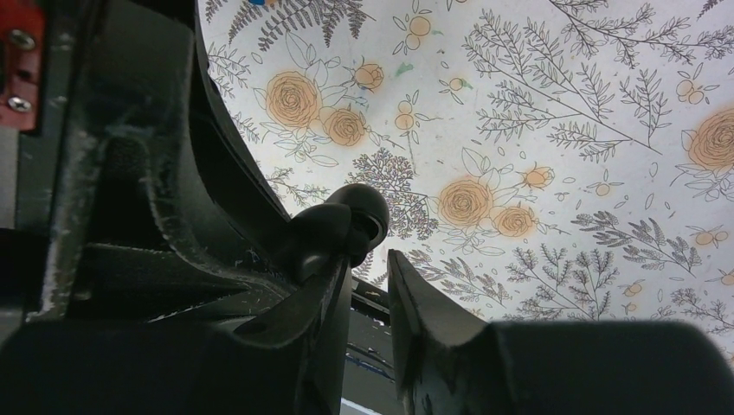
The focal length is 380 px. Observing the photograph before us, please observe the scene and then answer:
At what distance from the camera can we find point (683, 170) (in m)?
0.255

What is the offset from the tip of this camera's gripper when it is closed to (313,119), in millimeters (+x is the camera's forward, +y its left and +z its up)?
(120, 40, 84)

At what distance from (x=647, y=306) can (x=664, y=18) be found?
8.76 inches

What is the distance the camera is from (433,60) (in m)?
0.241

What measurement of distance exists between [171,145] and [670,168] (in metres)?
0.313

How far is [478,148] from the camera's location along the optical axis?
265 millimetres

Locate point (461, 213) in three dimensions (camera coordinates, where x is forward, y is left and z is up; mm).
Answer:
(290, -71, -2)

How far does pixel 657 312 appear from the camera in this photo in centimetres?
31.4

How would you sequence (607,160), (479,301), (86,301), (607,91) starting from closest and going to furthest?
(86,301) → (607,91) → (607,160) → (479,301)

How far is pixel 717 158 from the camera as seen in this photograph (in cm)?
24.9

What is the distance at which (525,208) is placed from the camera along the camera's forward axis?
0.925 feet

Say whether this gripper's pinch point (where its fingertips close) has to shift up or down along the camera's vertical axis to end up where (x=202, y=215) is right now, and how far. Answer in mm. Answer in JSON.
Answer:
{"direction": "up", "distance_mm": 17}

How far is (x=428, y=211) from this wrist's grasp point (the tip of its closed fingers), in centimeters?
15.1

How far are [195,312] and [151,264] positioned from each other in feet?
0.106

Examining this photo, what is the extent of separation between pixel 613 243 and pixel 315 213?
259mm

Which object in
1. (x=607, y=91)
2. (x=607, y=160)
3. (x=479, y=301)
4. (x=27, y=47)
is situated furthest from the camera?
(x=479, y=301)

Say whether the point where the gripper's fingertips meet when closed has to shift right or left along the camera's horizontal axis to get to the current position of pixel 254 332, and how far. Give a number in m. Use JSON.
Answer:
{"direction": "left", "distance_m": 0.021}

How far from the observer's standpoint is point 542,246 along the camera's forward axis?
296 mm

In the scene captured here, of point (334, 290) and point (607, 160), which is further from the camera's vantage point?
point (607, 160)

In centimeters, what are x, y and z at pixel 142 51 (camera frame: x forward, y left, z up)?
(4.4, 2.7, 1.9)

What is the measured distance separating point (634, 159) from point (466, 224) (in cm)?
12.2

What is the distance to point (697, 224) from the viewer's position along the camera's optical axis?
27.2 cm

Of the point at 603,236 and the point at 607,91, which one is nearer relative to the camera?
the point at 607,91

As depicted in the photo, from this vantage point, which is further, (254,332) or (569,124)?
(569,124)

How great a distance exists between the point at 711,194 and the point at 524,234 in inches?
5.02

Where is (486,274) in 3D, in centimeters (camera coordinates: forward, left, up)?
(31.4, -9.8, -5.3)

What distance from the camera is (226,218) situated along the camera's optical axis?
9.2cm
